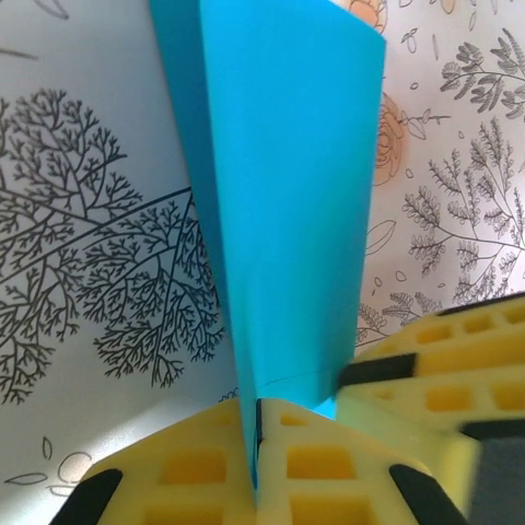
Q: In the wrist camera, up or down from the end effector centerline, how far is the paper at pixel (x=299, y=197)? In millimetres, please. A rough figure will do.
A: up by 39
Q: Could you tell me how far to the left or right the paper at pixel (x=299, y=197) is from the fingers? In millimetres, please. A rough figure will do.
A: right by 11
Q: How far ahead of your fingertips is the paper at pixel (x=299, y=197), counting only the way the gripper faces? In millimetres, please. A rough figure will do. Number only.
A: 38
